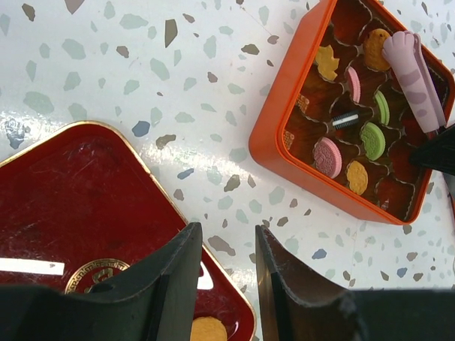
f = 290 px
To place the red tray located at 83,206 at the orange cookie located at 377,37, the robot would have to move it horizontally to the right in the image.
Horizontal move in the image needed to bring the orange box located at 347,20 to the red tray located at 83,206: left.
